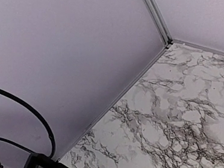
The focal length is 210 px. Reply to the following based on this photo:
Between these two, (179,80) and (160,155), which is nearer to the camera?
(160,155)

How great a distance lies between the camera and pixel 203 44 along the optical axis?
2.280ft

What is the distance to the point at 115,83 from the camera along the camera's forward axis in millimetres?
774

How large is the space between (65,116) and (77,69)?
16.7cm

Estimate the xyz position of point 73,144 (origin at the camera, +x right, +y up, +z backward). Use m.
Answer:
(-0.133, -0.209, -0.687)

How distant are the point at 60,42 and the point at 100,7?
179 millimetres

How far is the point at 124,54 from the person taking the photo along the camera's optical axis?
0.762 metres

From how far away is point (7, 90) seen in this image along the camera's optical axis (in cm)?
56.4

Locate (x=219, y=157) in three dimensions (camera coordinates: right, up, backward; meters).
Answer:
(0.248, -0.165, -0.414)

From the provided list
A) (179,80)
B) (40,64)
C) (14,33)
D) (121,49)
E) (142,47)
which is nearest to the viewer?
(14,33)

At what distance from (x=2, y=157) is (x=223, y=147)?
0.668 m

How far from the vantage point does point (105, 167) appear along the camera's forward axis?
558 mm

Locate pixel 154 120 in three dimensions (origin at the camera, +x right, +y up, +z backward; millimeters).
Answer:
(124, -104, -589)

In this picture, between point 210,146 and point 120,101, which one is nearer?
point 210,146

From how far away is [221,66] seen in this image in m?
0.591

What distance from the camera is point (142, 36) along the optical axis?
78.5 cm

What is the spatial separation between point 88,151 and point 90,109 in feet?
0.547

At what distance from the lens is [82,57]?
2.213 ft

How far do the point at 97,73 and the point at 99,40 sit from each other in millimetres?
115

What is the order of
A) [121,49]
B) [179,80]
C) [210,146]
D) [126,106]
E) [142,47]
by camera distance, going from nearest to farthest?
[210,146], [179,80], [126,106], [121,49], [142,47]

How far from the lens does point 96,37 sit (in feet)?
2.239

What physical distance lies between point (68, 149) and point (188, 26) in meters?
0.611

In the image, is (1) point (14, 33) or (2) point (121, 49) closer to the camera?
(1) point (14, 33)
